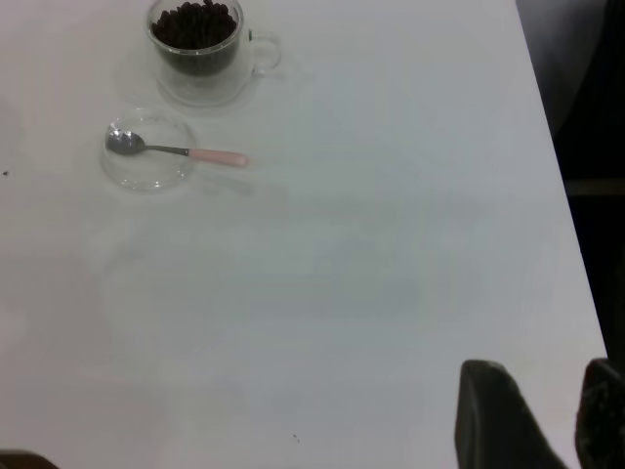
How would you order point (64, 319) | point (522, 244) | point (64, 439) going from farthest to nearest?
1. point (522, 244)
2. point (64, 319)
3. point (64, 439)

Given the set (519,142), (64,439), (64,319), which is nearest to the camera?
(64,439)

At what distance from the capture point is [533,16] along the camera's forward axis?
2.807 feet

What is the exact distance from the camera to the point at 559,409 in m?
0.451

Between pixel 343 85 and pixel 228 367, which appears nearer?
pixel 228 367

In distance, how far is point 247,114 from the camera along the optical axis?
1.887ft

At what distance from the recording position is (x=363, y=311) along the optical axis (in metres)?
0.483

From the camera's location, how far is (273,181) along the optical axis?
54.0 cm

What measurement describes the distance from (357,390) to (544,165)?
28.1 cm

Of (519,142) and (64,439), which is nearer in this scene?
(64,439)

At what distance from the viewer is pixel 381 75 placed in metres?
0.605

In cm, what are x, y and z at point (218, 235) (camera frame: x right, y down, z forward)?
(-7.7, -0.4, 51.1)

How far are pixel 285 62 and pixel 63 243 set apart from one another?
0.921 feet

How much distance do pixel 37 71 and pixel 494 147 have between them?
0.450m

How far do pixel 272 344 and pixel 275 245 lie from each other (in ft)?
0.289

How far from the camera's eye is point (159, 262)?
1.632 ft

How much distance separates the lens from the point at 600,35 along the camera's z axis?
838mm

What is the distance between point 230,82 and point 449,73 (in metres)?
0.222

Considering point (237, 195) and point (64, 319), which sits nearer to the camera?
point (64, 319)

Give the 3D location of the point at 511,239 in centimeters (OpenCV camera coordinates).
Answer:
(17.7, 0.0, 52.0)

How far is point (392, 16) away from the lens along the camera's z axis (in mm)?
646

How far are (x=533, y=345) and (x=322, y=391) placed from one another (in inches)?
6.78

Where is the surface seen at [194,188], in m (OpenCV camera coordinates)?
(-0.101, -0.047, 0.534)
